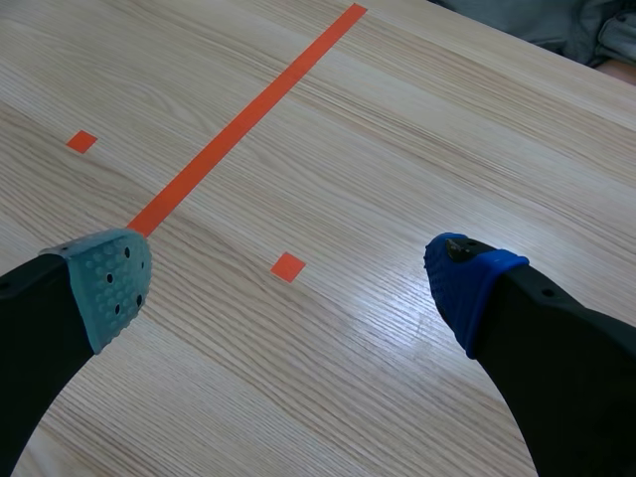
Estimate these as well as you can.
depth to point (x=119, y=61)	39.1 centimetres.
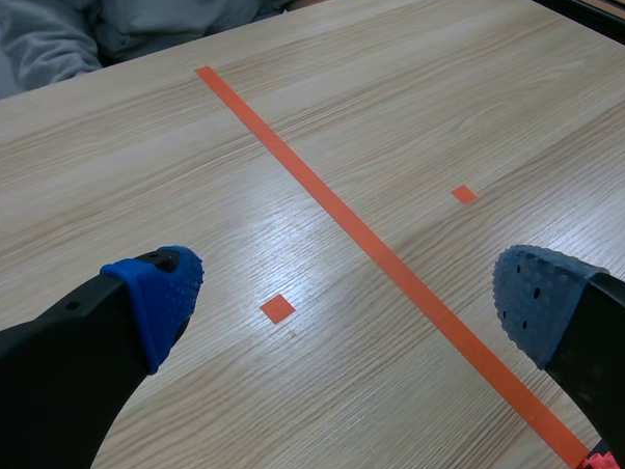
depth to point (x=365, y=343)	30.6 centimetres.
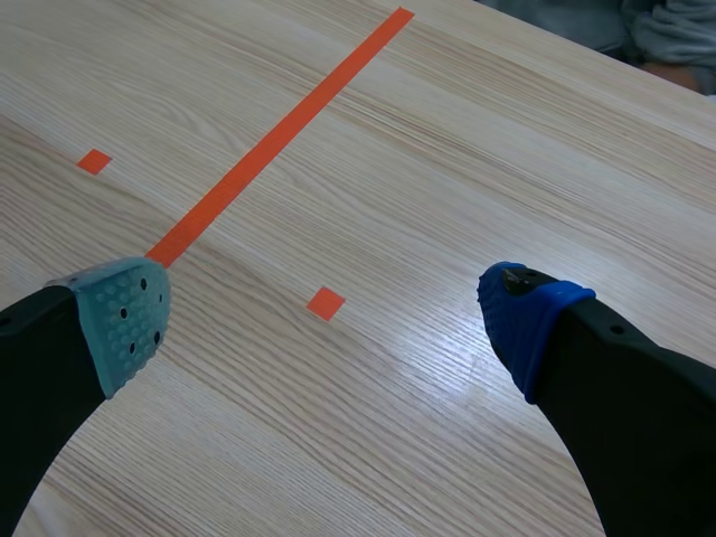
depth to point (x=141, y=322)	10.6 centimetres.
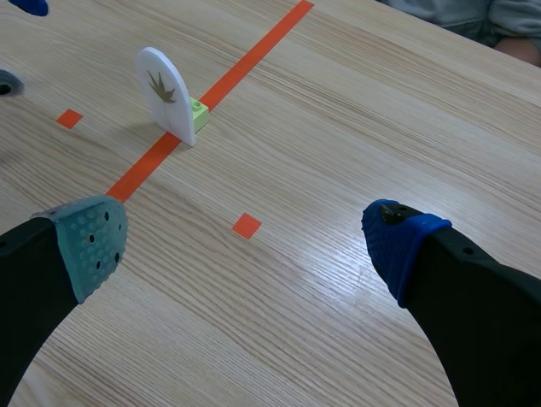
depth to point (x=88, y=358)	24.6 centimetres.
